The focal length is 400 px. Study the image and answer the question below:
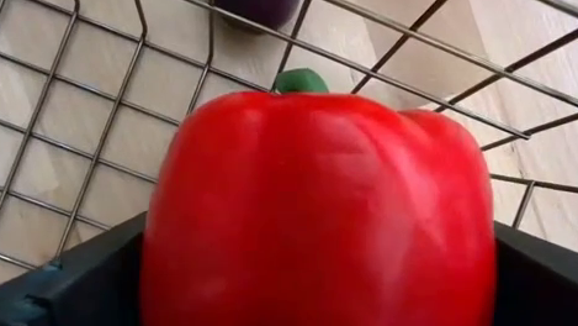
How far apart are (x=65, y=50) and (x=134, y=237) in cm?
12.1

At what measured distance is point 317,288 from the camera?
61 millimetres

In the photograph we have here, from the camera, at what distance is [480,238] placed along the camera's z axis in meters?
0.070

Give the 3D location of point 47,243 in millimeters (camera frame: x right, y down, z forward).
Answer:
(-103, 34, 166)

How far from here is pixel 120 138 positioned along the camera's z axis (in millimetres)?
167

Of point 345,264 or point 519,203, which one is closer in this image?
point 345,264

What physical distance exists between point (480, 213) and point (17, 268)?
180 millimetres

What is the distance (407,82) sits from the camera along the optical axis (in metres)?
0.175

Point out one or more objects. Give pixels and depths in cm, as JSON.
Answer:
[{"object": "red pepper", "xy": [317, 237], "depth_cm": 6.2}]

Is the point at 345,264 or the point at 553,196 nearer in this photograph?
the point at 345,264

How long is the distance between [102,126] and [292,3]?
9.4 centimetres

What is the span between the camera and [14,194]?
0.165 metres

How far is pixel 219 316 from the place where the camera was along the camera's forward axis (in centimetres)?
6.4

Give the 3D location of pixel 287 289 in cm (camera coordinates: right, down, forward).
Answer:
(0.0, 2.0, 6.2)

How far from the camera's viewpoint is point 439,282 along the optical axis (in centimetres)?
6.3

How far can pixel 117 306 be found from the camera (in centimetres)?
7.4

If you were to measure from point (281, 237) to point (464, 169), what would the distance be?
0.034 meters
